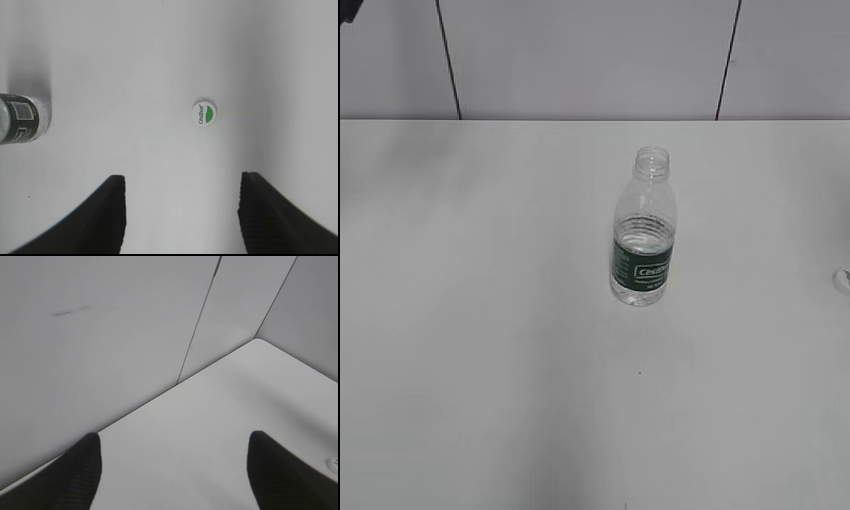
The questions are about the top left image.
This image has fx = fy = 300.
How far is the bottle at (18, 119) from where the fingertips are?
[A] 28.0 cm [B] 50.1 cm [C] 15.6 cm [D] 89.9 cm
A
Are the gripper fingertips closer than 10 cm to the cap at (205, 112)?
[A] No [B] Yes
A
